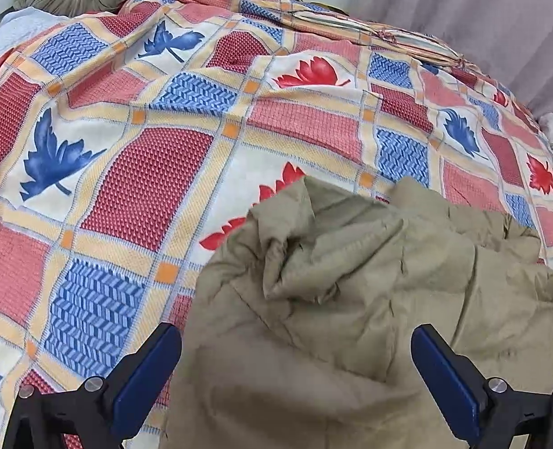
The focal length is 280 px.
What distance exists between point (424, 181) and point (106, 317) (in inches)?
16.36

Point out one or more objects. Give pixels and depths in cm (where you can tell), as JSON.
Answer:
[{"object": "olive-green padded jacket", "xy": [337, 334]}, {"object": "checked quilt", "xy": [135, 154], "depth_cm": 26.8}]

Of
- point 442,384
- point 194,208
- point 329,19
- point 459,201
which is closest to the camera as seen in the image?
point 442,384

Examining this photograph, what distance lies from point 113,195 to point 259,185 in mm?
155

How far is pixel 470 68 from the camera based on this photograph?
23.41 inches

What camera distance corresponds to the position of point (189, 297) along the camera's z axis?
0.217 meters

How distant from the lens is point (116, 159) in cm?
26.1

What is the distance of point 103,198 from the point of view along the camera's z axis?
0.243 m

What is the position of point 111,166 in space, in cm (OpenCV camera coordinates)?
(-17.6, -6.5, 25.5)

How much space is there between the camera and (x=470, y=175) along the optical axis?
1.239 ft

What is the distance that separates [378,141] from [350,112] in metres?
0.057

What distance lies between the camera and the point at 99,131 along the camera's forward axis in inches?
11.01

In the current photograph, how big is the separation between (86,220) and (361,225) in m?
0.246

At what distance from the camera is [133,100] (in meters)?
0.298

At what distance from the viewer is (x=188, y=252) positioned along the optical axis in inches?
9.43

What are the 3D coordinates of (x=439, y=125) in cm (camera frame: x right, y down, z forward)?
(27.3, -17.5, 39.3)

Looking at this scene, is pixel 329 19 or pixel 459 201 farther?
pixel 329 19

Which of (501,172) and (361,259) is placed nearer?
(361,259)
